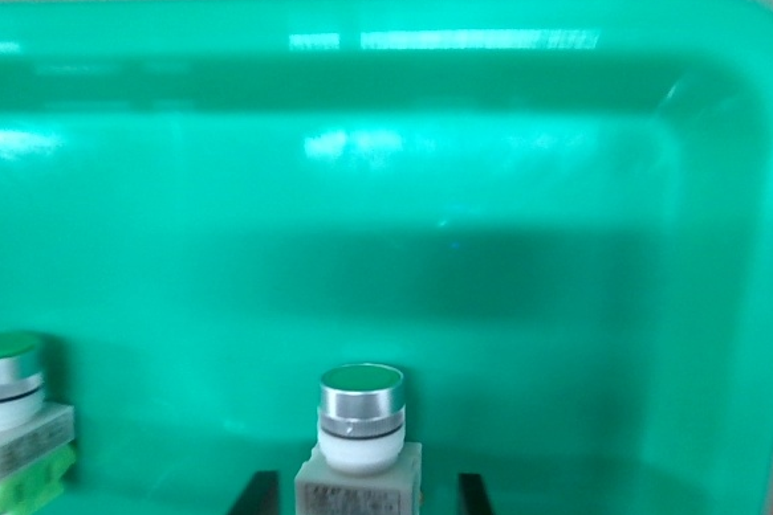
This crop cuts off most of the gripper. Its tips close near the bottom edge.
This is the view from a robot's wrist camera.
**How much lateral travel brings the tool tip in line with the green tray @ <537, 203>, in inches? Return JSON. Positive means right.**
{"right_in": 2.1}

